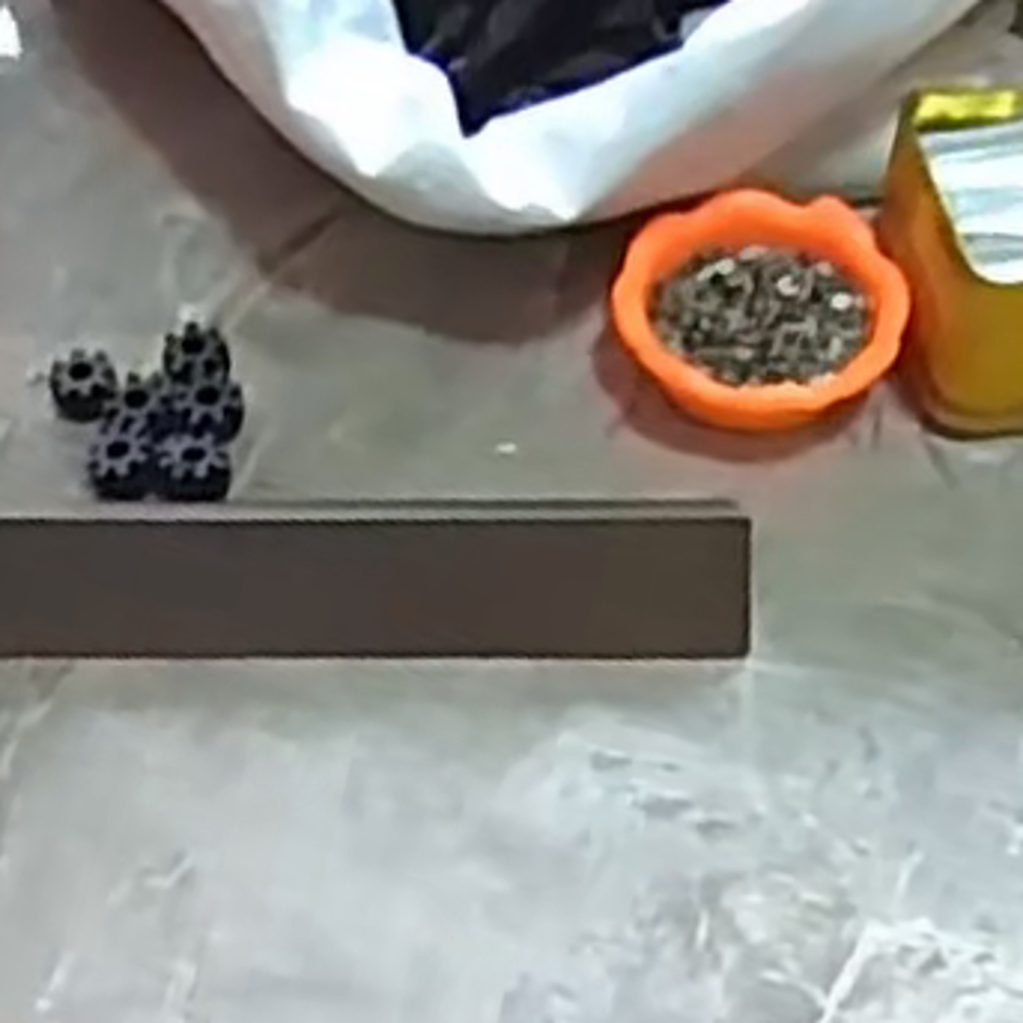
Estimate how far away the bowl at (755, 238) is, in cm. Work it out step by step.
Edge pixels: (608, 312), (910, 312)
Actual size ~ 8.2 cm
Size in pixels = 910 - 608 = 302 px
Focal length ~ 1940 px
Depth = focal length * actual size / size in pixels = 1940 * 8.2 / 302 = 52.7 cm
